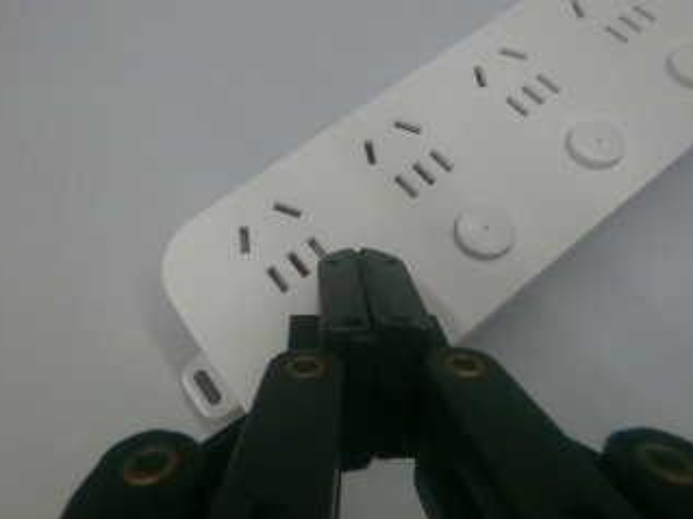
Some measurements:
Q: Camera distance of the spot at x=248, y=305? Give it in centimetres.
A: 11.3 cm from the camera.
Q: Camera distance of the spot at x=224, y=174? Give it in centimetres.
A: 16.3 cm from the camera.
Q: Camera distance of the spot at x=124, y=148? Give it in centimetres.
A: 16.6 cm from the camera.
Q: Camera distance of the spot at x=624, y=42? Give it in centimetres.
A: 14.8 cm from the camera.
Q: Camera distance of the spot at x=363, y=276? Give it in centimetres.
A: 8.8 cm from the camera.
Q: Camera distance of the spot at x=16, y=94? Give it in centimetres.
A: 17.4 cm from the camera.
